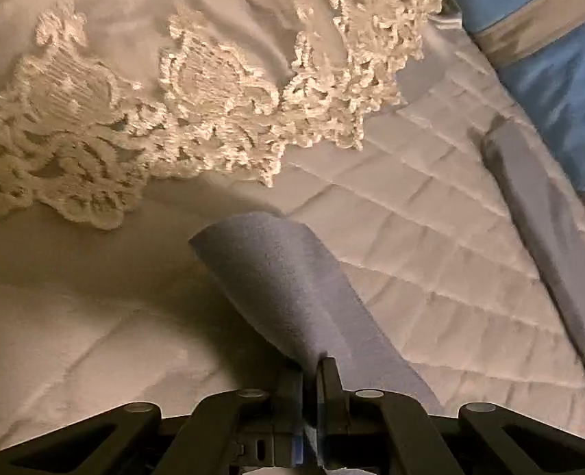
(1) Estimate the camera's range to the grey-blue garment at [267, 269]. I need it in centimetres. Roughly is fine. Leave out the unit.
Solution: 16
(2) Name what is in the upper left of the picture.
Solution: It is beige lace with a scalloped edge.
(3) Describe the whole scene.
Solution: A beige quilted fabric covers the surface, with ornate scalloped lace lying across the upper left. A piece of grey cloth extends from the middle to the dark gripper at the bottom, and another grey strip lies at the right. Some blue material shows in the upper right corner.
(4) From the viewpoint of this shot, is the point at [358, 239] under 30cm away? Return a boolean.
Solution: True
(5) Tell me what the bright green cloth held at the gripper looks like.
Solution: The cloth there is grey, not green.
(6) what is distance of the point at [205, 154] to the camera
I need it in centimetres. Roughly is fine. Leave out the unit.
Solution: 21
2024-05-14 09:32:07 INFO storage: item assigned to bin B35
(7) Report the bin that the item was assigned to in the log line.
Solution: The item was assigned to bin B35.
